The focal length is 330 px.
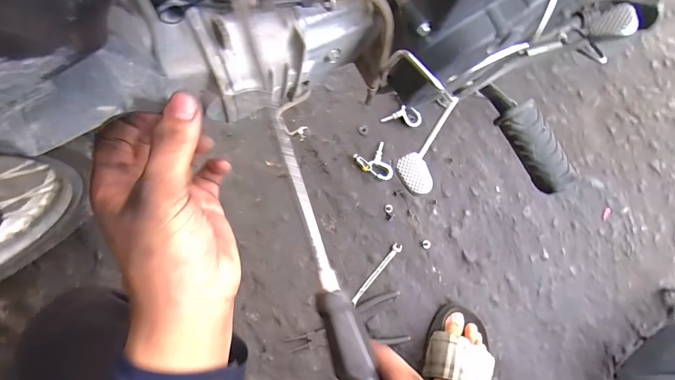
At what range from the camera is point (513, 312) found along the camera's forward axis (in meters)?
0.611

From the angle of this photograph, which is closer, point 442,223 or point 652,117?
point 442,223

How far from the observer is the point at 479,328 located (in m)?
0.595

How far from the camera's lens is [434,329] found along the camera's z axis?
1.937 ft

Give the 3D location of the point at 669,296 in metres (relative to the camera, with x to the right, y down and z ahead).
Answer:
(0.671, 0.216, 0.661)

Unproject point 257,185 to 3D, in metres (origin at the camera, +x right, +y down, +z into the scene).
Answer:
(-0.143, -0.008, 0.584)

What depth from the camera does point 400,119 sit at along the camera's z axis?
644mm

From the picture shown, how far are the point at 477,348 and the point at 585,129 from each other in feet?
1.680

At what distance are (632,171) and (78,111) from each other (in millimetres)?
908

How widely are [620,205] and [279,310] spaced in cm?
71.7

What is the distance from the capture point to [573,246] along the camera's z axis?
654 millimetres

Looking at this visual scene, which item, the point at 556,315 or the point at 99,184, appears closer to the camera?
the point at 99,184

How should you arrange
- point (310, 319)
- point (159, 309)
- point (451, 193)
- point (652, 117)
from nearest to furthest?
point (159, 309) → point (310, 319) → point (451, 193) → point (652, 117)

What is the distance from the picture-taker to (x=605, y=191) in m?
0.681

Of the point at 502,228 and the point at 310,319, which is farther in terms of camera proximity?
the point at 502,228

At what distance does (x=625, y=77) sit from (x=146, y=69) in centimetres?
92.7

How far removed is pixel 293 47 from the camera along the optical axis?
0.828 ft

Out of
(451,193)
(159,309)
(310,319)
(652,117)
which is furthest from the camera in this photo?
(652,117)

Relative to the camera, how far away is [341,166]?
0.616 meters

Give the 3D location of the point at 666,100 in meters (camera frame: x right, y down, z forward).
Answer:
(0.725, -0.198, 0.721)

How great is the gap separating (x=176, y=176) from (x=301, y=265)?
450 millimetres

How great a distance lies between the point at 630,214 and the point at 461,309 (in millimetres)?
414

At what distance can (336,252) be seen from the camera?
0.608m
